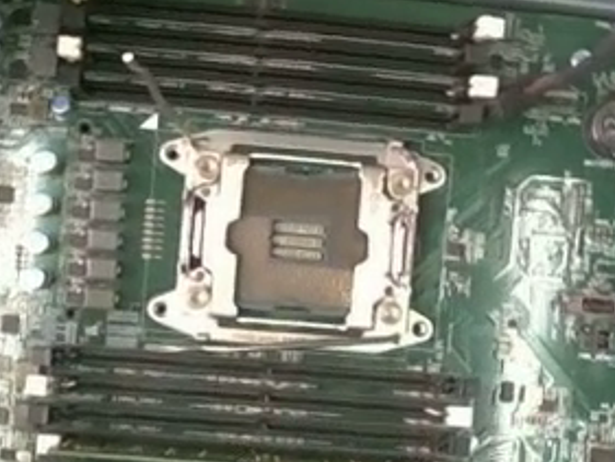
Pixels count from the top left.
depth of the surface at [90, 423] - 30.0 centimetres
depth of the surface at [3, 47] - 31.1 centimetres
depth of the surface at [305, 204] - 31.4 centimetres
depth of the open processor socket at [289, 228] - 31.2 centimetres
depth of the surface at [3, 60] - 31.1 centimetres
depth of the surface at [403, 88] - 31.9 centimetres
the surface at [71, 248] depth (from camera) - 30.6 centimetres
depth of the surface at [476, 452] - 31.4 centimetres
